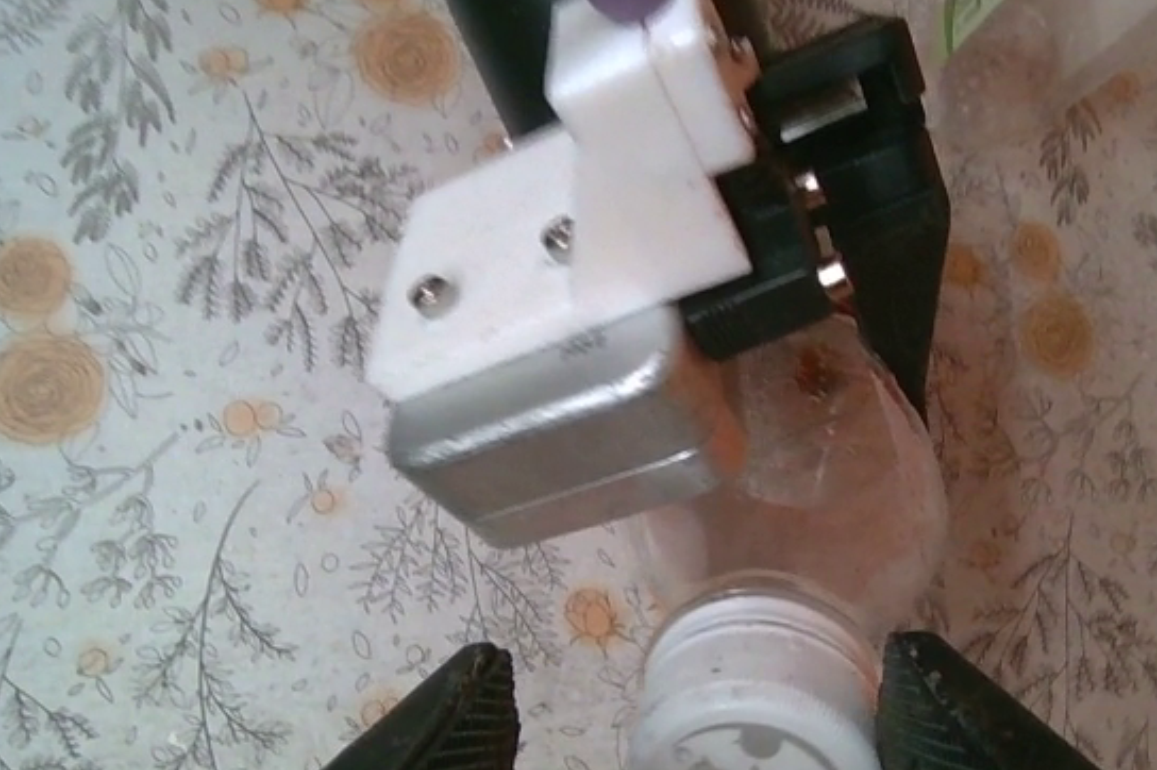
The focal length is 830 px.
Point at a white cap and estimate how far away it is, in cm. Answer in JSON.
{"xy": [751, 762], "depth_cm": 9.1}
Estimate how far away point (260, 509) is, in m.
0.30
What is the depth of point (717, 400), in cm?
10.1
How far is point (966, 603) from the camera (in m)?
0.35
